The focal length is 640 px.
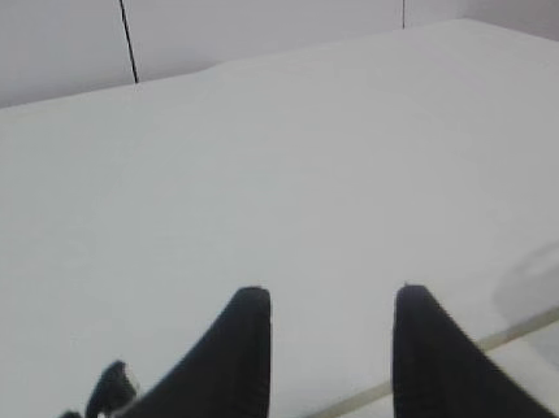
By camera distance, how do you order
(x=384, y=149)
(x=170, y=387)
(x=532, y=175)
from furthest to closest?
(x=384, y=149) → (x=532, y=175) → (x=170, y=387)

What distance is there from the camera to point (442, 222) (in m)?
0.451

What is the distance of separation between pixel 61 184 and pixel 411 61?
1.467ft

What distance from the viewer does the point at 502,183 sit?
1.612ft

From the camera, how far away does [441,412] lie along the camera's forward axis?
8.1cm

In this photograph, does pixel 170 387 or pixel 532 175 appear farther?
pixel 532 175

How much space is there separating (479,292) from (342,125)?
0.286 meters

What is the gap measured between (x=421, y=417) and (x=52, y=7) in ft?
2.511

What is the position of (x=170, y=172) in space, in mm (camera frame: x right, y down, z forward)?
(-94, -33, 565)

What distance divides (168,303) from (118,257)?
71mm

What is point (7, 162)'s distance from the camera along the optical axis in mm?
615

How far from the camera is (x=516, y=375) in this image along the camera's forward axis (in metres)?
0.319

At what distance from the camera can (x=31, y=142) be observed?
0.659 metres

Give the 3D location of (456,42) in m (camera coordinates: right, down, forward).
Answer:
(0.242, -0.228, 0.850)

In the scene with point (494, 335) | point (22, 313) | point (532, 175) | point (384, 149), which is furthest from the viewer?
point (384, 149)

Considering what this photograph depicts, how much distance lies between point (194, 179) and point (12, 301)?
179mm

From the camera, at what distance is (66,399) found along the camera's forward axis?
338 mm

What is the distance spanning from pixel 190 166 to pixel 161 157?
3.8 cm

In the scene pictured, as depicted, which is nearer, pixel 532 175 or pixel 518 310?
pixel 518 310

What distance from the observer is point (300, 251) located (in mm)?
435

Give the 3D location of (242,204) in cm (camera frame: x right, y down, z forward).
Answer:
(-2.9, -0.4, 50.1)

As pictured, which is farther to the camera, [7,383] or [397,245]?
[397,245]

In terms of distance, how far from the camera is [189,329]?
1.234 ft
